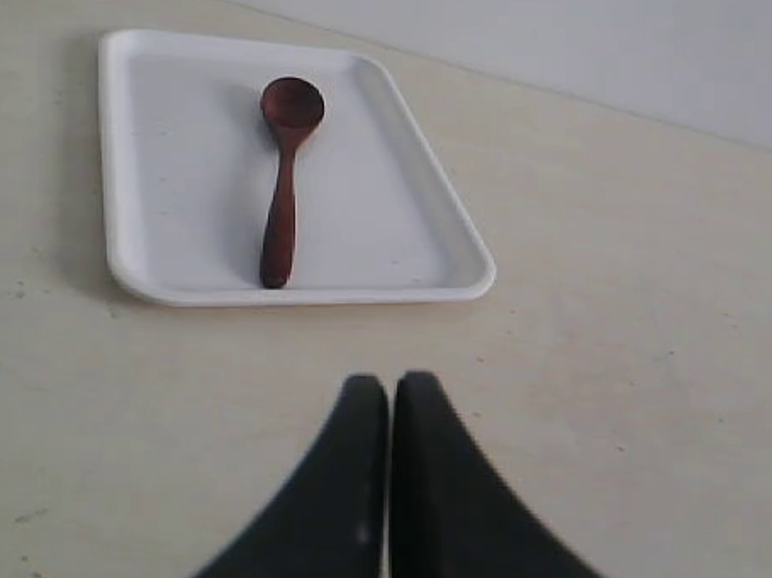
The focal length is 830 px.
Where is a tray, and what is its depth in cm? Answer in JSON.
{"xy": [386, 229], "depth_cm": 47.0}
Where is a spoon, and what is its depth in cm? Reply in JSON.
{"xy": [290, 102], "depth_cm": 52.7}
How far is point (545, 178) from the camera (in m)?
0.57
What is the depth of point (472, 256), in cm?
46.1
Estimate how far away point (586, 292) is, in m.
0.47
